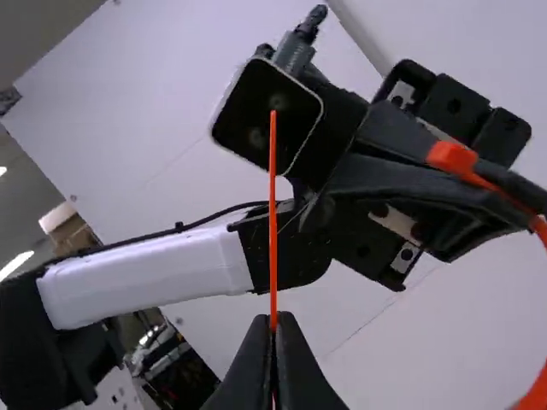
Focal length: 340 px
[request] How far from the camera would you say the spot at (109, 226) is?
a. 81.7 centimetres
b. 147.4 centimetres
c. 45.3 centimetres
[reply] a
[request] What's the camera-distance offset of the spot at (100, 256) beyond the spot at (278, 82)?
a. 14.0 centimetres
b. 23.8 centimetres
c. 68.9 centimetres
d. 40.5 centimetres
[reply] a
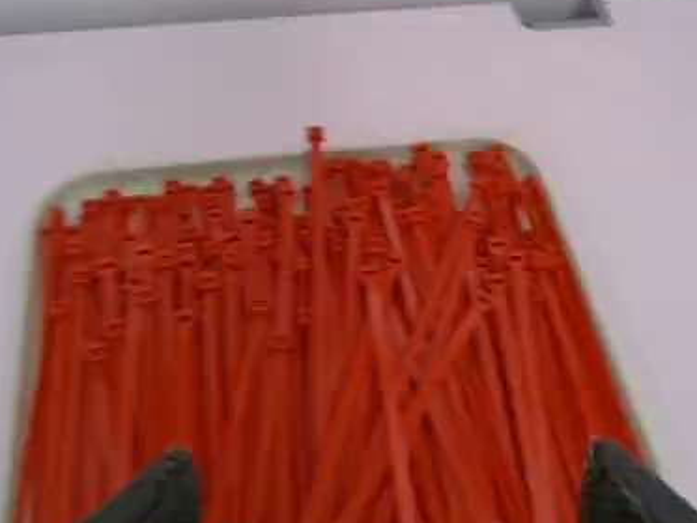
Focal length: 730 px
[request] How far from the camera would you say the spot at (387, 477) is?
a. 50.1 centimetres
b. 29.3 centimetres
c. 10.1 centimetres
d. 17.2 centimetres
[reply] b
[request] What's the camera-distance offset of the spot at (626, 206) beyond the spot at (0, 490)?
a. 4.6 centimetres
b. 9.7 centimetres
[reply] b
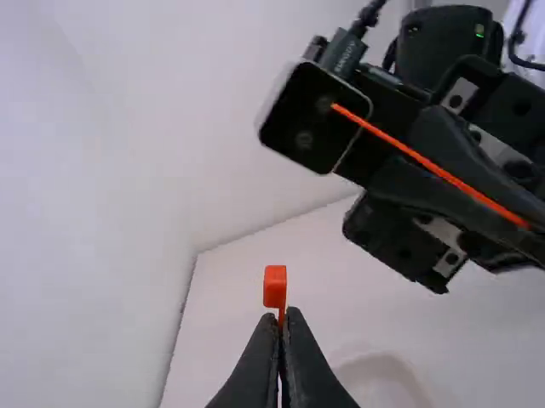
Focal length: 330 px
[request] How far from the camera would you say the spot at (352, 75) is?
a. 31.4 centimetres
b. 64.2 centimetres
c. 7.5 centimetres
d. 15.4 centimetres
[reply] d
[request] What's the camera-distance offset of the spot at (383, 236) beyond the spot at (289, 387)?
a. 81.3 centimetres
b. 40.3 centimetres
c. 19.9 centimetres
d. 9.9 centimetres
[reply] d
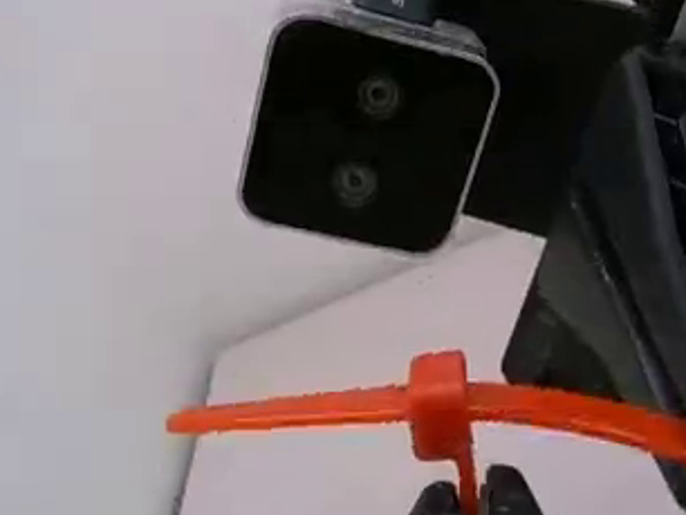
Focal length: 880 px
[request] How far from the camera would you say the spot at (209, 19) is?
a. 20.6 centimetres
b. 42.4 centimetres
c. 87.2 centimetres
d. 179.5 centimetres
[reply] c
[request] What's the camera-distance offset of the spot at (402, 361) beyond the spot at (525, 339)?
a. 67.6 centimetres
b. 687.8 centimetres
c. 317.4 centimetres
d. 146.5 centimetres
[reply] a
